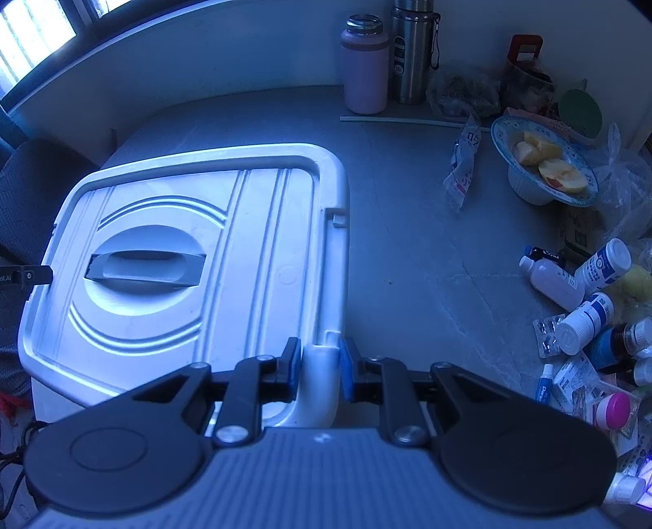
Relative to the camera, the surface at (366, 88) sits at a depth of 45 cm.
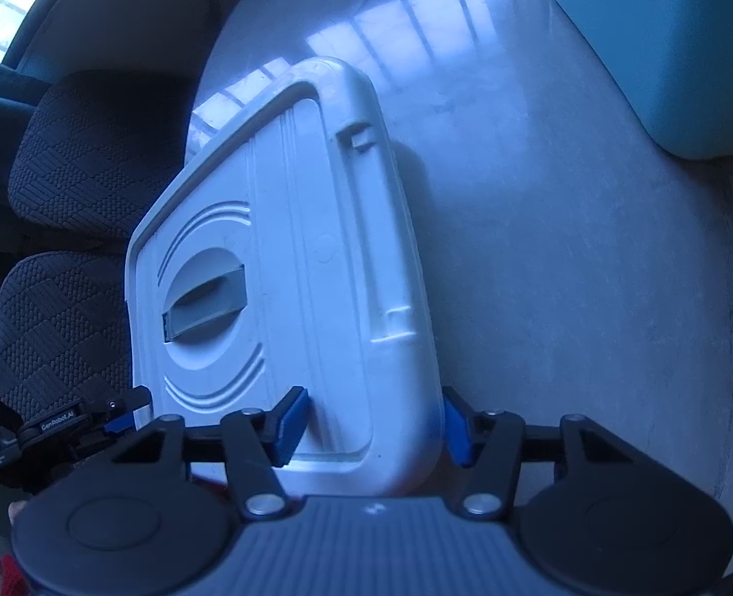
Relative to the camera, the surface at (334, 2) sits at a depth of 32 cm.
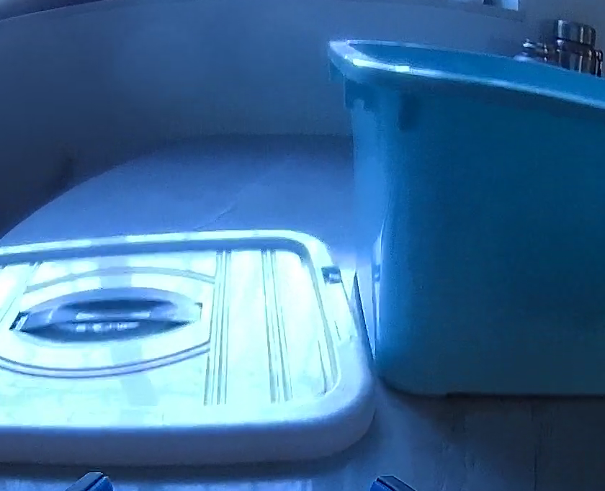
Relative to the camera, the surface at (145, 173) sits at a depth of 66 cm.
